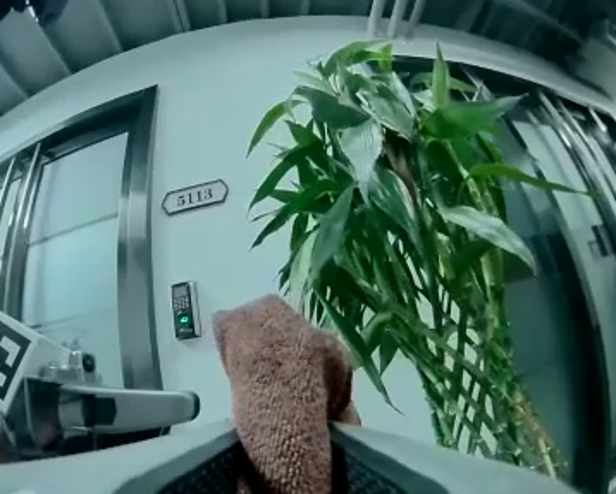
lens-to-cloth at [279, 486] distance	2.4 inches
pixel [143, 92] vs pixel [458, 172] nearer	Pixel [458, 172]
camera distance pixel [283, 107] minus pixel [334, 381]	20.7 inches
depth gap pixel [267, 76] vs pixel [85, 441]	45.4 inches
